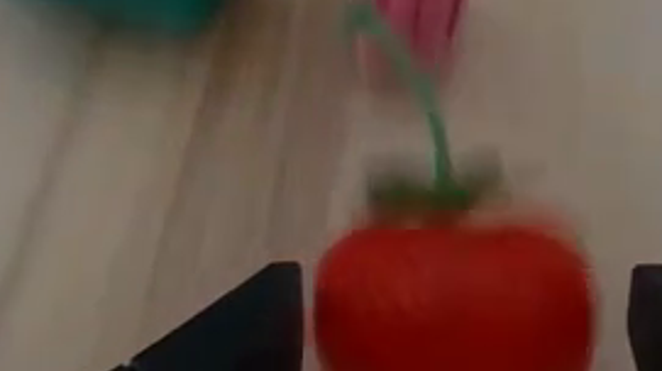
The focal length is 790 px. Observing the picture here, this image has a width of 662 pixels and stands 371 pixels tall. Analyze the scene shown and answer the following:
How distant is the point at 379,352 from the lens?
3.91 inches

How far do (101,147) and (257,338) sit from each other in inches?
3.10

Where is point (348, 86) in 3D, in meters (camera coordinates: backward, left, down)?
(-0.153, -0.004, -0.019)

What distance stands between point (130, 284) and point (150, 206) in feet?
0.048

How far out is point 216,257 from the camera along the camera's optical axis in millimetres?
140

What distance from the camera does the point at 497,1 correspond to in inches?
6.30

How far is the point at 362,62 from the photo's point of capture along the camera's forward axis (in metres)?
0.148

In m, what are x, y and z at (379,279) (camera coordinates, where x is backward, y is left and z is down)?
(-0.101, -0.006, 0.012)

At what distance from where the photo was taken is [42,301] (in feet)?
0.453

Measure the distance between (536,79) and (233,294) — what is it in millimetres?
84

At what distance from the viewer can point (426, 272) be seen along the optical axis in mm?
100

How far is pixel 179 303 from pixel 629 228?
80 millimetres

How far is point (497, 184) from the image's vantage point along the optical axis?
143mm

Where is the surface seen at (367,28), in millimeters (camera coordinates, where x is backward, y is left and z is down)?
(-142, -7, -28)

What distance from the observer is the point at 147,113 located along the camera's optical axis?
15.3 centimetres

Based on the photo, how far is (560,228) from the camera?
0.456 feet

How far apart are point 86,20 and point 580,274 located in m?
0.110
